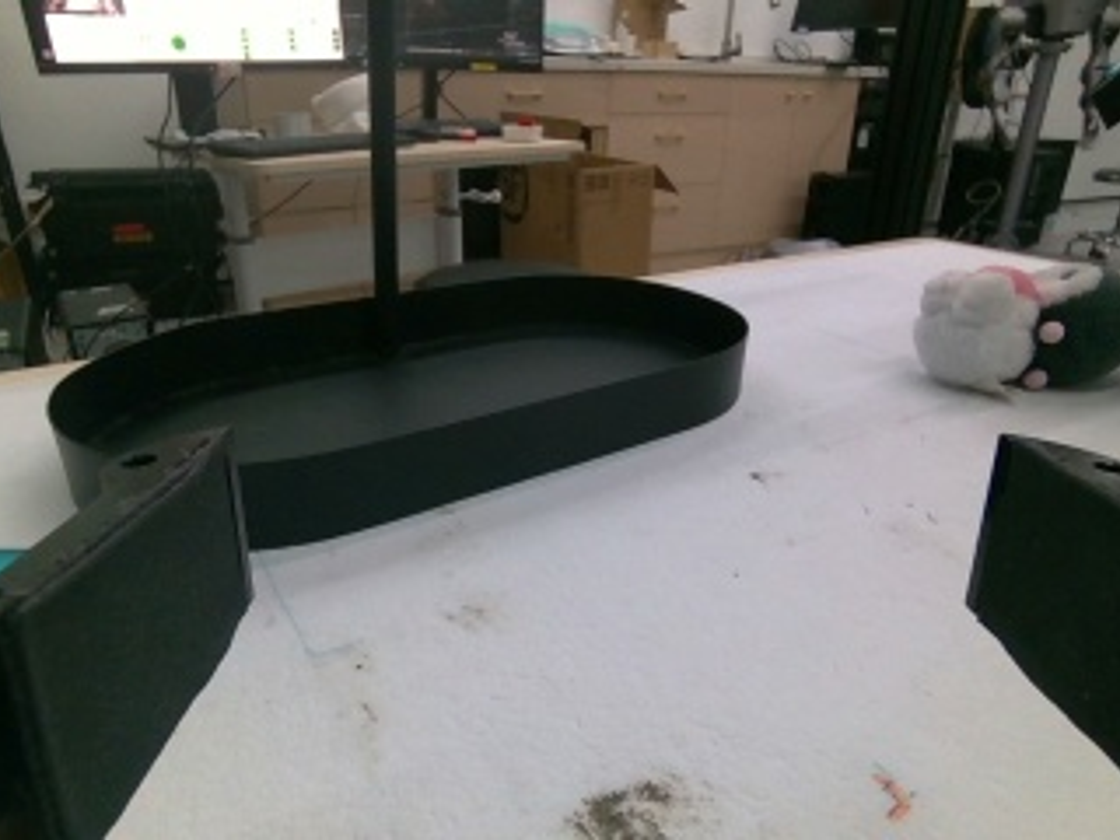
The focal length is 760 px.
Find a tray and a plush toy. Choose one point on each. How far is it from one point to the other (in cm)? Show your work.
Tray: at (432, 397), depth ≈ 34.7 cm
Plush toy: at (1034, 330), depth ≈ 35.0 cm
Offset across the image ≈ 28.0 cm
Depth offset = 35.0 - 34.7 = 0.3 cm
Total distance = √(offset across the image² + depth offset²) = √(28.0² + 0.3²) = 28.0 cm
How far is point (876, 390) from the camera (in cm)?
36.2
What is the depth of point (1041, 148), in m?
3.689
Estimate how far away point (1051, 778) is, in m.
0.161
